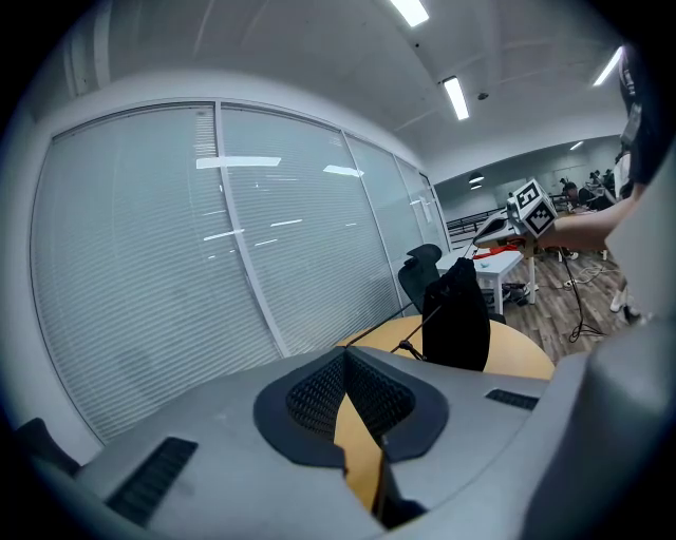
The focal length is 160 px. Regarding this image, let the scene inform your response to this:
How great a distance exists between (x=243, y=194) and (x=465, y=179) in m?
4.896

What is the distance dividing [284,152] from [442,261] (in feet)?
6.417

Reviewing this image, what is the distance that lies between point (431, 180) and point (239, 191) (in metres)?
4.170

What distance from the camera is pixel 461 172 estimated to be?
280.5 centimetres

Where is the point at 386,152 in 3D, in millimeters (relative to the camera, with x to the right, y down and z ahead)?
(621, -1571, 1816)

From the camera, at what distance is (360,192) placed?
126.2 cm

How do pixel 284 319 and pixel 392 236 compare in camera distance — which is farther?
pixel 392 236

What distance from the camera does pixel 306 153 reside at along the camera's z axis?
0.938m

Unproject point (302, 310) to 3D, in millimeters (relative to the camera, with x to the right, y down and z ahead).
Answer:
(-191, 214, 794)

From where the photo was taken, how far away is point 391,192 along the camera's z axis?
5.441 feet

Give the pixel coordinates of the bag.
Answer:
[457,316]

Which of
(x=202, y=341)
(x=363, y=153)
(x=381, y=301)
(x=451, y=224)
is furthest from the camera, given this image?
(x=451, y=224)

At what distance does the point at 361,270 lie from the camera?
1.132m

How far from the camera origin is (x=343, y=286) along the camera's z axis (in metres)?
1.003

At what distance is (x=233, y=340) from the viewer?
0.560 meters

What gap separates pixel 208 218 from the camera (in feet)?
1.801

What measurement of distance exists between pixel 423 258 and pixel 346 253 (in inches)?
19.95

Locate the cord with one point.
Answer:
[369,332]

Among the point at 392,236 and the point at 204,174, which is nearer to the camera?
the point at 204,174
